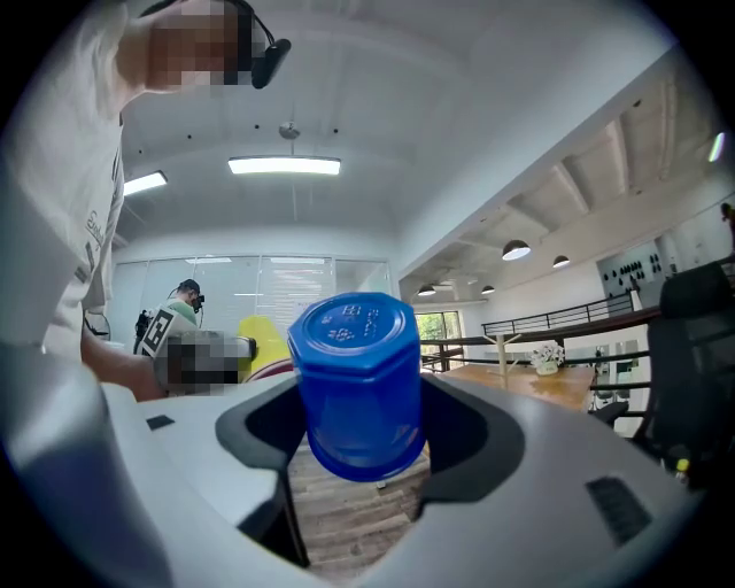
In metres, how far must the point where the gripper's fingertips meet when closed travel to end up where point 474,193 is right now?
1.979

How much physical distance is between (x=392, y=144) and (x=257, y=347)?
2.931m

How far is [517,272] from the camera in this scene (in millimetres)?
5588

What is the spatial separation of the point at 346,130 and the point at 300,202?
148.5 cm

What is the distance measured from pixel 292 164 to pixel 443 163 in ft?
5.919

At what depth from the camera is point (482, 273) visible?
267.10 inches

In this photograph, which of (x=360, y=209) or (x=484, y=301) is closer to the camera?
(x=360, y=209)

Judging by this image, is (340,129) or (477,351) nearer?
(340,129)

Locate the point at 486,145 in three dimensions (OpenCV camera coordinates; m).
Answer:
(1.132, -1.402, 1.199)

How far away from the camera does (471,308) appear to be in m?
7.157

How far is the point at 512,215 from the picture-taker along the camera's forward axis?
366.0 centimetres

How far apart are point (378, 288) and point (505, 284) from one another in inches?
252.31

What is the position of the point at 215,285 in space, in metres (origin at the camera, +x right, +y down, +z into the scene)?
(-2.275, -0.048, 2.031)

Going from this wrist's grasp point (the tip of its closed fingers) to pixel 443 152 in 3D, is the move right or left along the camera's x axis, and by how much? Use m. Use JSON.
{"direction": "right", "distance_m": 0.943}

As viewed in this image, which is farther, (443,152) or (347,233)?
(347,233)

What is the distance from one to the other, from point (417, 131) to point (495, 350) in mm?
7550

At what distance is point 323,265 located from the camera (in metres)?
2.615

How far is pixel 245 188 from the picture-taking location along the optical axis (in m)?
2.415

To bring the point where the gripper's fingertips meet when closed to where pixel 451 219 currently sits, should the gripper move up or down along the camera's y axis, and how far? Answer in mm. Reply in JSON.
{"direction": "up", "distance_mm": 839}

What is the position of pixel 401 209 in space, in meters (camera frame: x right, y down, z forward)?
(0.570, -1.461, 2.996)

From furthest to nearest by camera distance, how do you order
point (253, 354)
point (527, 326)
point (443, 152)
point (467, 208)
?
point (527, 326), point (443, 152), point (467, 208), point (253, 354)

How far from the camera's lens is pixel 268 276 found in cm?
230.4

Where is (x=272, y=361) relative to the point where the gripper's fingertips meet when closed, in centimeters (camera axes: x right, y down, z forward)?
(-8.0, 1.2, 2.9)

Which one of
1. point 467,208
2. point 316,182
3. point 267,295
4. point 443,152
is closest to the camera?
point 467,208

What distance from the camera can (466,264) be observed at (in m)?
6.353

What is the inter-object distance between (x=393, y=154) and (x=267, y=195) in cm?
231.0

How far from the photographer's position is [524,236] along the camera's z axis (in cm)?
445.3
